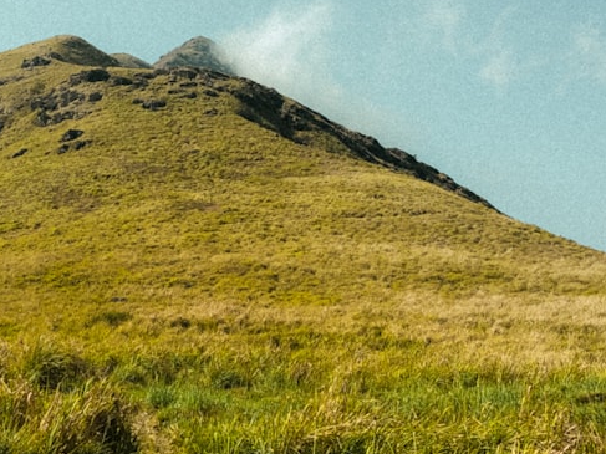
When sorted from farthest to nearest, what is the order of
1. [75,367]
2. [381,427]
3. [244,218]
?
[244,218] > [75,367] > [381,427]

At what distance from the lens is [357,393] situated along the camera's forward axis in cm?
923

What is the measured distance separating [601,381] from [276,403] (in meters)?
5.57

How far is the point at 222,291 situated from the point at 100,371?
1204 inches

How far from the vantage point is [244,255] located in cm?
5154

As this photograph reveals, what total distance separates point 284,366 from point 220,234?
1848 inches

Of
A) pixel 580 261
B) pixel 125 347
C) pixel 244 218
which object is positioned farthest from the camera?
pixel 244 218

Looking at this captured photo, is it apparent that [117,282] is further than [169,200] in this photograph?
No

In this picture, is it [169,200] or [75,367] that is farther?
[169,200]

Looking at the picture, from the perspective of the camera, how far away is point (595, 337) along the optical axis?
23739 millimetres

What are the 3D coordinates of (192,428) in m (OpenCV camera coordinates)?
(-1.17, 2.12, 6.52)

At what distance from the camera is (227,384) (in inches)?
449

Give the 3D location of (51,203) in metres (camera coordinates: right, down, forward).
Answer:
(-30.31, -2.83, 71.99)

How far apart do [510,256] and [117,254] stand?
106 ft

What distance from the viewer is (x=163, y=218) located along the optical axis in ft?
214

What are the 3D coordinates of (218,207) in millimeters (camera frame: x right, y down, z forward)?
(-9482, -2167, 69186)

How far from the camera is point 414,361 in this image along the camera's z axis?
1347 cm

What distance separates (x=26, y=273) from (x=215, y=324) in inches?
1081

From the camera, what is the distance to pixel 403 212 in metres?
68.2

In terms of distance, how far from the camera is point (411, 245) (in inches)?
2217

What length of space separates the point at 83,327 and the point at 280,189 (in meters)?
51.3

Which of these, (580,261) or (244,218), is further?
(244,218)

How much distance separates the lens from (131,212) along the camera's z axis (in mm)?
67372
